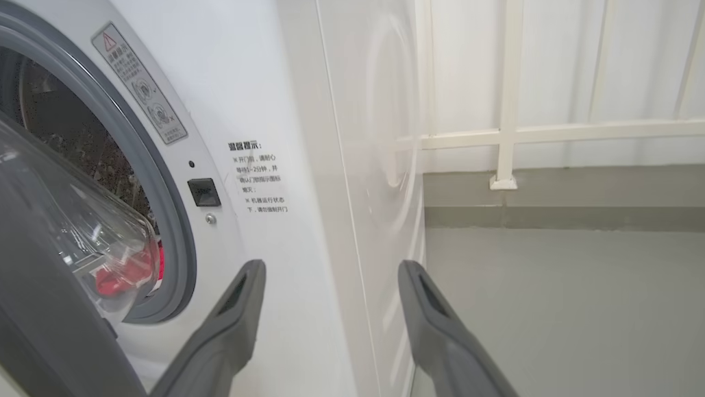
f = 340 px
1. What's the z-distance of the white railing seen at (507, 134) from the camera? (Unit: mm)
Approx. 1081 millimeters
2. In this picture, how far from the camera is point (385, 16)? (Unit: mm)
Approx. 360 millimeters
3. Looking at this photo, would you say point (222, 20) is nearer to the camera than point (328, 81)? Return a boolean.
True
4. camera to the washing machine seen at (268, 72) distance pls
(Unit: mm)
Approx. 174 millimeters
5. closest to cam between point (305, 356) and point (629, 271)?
Point (305, 356)
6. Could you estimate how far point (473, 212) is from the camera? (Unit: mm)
Approx. 1043 millimeters
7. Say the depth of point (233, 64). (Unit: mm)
Approx. 177 millimeters
